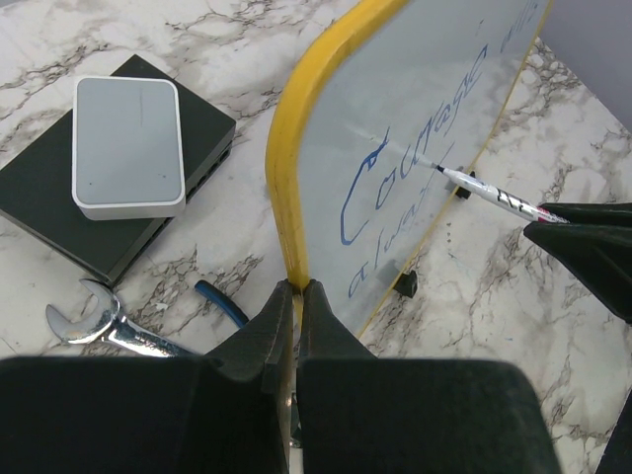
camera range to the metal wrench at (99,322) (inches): 11.4
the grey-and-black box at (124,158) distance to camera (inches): 10.4
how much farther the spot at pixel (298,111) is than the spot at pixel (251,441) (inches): 0.8
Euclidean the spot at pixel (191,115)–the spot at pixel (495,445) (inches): 13.0
